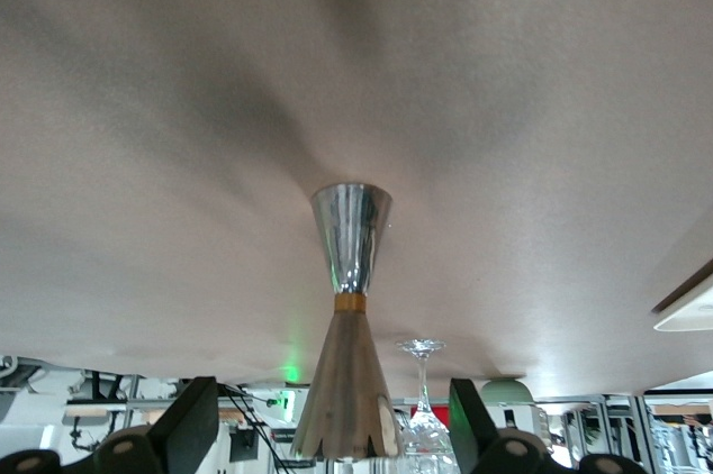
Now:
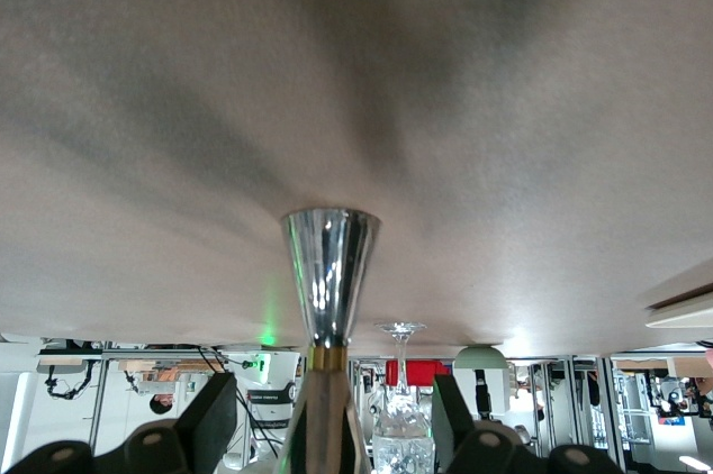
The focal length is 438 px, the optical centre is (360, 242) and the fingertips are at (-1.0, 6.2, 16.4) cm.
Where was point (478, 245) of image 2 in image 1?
[478, 222]
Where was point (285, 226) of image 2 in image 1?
[314, 203]
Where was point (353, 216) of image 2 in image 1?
[369, 189]
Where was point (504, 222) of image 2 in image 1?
[498, 190]
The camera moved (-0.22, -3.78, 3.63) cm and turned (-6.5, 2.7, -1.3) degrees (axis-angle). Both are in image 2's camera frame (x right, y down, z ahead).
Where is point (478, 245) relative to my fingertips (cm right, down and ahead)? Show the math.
Same point in image 1: (478, 222)
Lens distortion: small
Without the rotation = (478, 222) rotated by (6.5, -2.7, 1.3) degrees = (458, 175)
Parallax in y = 175 - 245 = -70 px
Pixels from centre = 175 - 242 = -67 px
Depth = (focal length * move down - pixels from centre * move ahead) / parallax = (438 * (-3.78) - (-67) * 3.63) / (-70) = (-1655.64 - (-243.21)) / (-70) = -1412.43 / (-70) = 20.2 cm
Right of the camera = (x - centre x) * depth / focal length = (478 - 360) * 20.2 / 438 = 5.4 cm
Down from the camera = (y - centre y) * depth / focal length = (245 - 242) * 20.2 / 438 = 0.1 cm
From the fingertips = (right, down, depth) - fingertips = (5.4, 0.1, 20.2) - (-1.0, 6.2, 16.4) = (6.4, -6.1, 3.8) cm
Is that point where the fingertips would close? no
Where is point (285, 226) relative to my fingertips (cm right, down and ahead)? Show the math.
Same point in image 1: (314, 203)
Lens distortion: small
Without the rotation = (314, 203) rotated by (6.5, -2.7, 1.3) degrees = (294, 150)
Parallax in y = 150 - 226 = -76 px
Pixels from centre = 150 - 242 = -92 px
Depth = (focal length * move down - pixels from centre * move ahead) / parallax = (438 * (-3.78) - (-92) * 3.63) / (-76) = (-1655.64 - (-333.96)) / (-76) = -1321.68 / (-76) = 17.4 cm
Right of the camera = (x - centre x) * depth / focal length = (285 - 360) * 17.4 / 438 = -3.0 cm
Down from the camera = (y - centre y) * depth / focal length = (226 - 242) * 17.4 / 438 = -0.6 cm
From the fingertips = (right, down, depth) - fingertips = (-3.0, -0.6, 17.4) - (-1.0, 6.2, 16.4) = (-2.0, -6.8, 1.0) cm
Is that point where the fingertips would close? no
